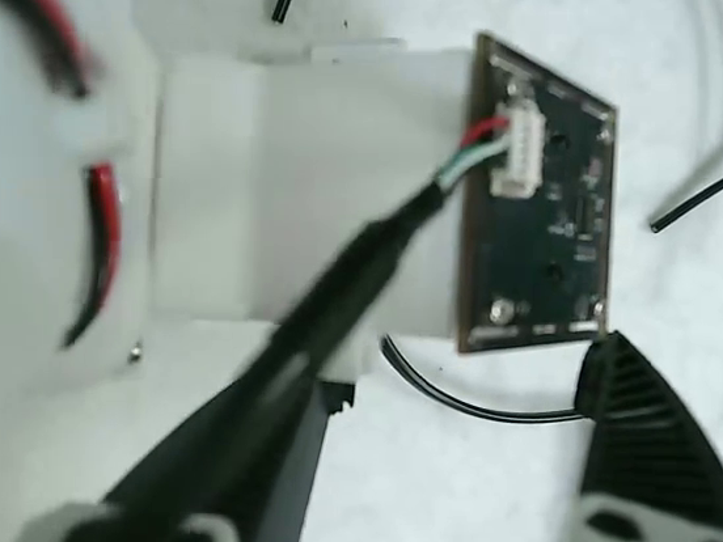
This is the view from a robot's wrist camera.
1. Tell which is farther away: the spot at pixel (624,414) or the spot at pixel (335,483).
Probably the spot at pixel (335,483).
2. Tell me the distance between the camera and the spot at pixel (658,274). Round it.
Its depth is about 20 centimeters.
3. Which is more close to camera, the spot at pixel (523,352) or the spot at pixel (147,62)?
It looks like the spot at pixel (147,62) is nearer.
